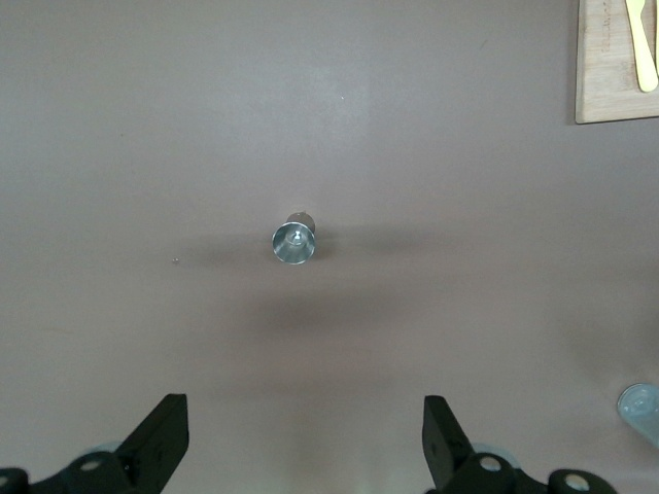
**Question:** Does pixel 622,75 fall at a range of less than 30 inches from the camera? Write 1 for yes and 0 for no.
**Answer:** 1

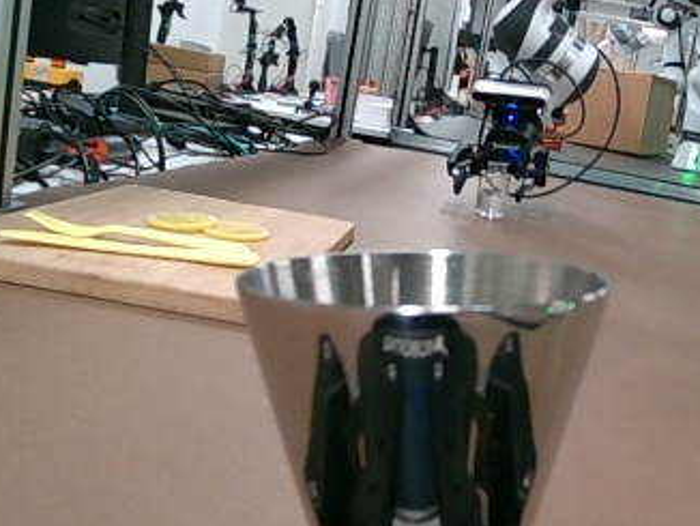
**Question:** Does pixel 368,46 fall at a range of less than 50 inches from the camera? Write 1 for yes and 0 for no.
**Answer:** 0

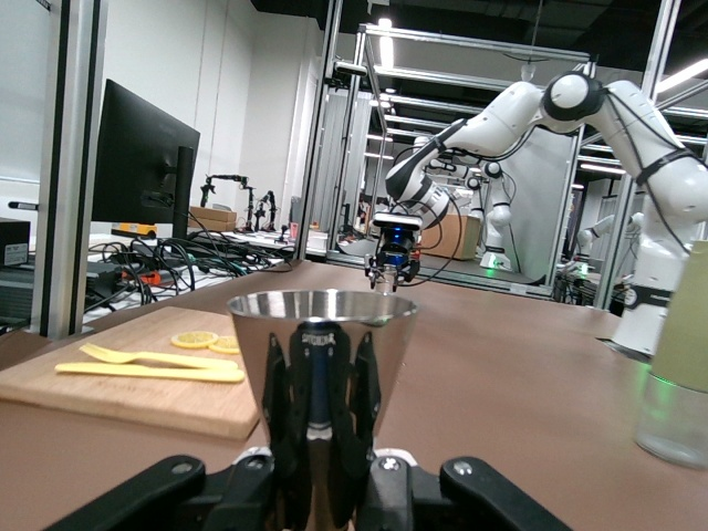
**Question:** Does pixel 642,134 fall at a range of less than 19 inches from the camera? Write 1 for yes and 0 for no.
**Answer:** 0

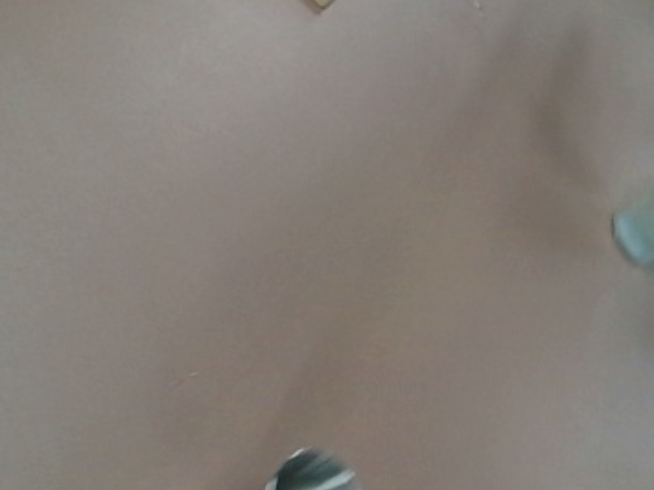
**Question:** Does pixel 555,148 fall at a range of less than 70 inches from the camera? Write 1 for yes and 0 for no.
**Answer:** 1

